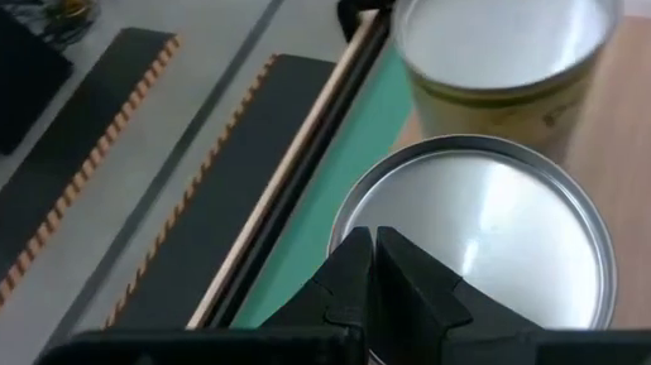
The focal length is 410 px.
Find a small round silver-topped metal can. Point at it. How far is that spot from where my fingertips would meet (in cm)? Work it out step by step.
Where the fingertips would meet: pixel (374, 244), depth ≈ 11.0 cm
Small round silver-topped metal can: pixel (488, 206), depth ≈ 12.3 cm
Forward = object depth − fingertip depth = 12.3 − 11.0 = 1.3 cm
Right of the fingertips ≈ 3.6 cm
Down from the fingertips ≈ -0.9 cm
Distance = √(forward² + right² + down²) = √(1.3² + 3.6² + (-0.9)²) = 3.9 cm
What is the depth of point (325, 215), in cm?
38.5
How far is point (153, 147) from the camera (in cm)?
174.4
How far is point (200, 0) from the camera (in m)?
2.121
